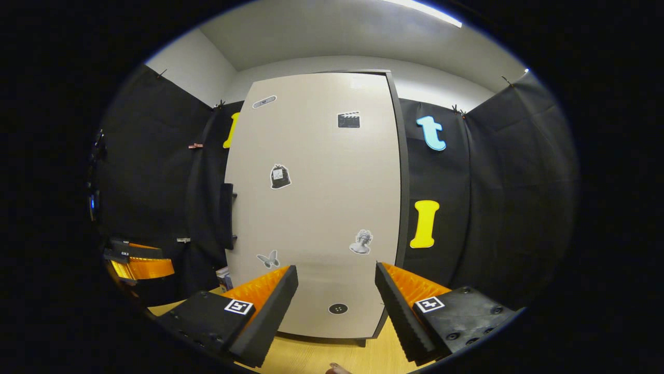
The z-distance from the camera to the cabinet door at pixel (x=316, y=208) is 27.4 cm.
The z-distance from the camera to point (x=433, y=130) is 77.6 cm.
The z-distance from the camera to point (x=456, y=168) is 74.0 cm.
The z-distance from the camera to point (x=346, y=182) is 27.1 cm.
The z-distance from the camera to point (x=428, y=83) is 86.7 cm.
